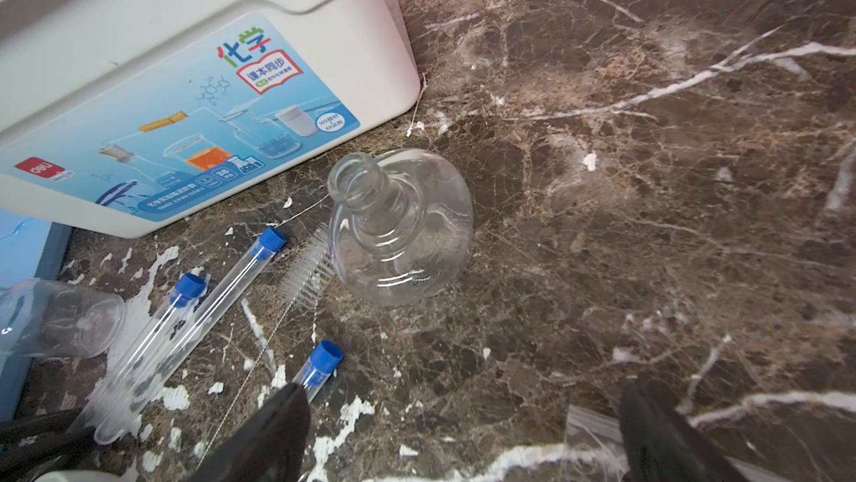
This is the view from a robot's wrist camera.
If the white bin at (x=165, y=10) were slid sideways to the farther side edge of the photo, which edge would it reach, left or right? -> right
Does hugging the right side of the frame give more or less clearance from the white bin at (x=165, y=10) than hugging the left side? -> more
